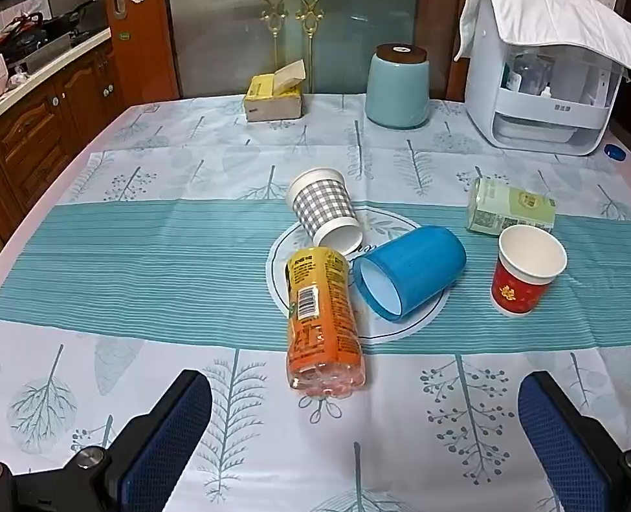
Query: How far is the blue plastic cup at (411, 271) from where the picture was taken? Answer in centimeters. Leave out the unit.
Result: 35.4
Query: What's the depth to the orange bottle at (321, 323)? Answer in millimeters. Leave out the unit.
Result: 309
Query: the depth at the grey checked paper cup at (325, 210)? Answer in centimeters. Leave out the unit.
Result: 41.5
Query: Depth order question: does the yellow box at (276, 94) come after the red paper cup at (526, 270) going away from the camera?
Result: yes
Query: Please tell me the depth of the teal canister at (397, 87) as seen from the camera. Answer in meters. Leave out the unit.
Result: 0.606
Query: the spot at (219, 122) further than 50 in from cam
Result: no
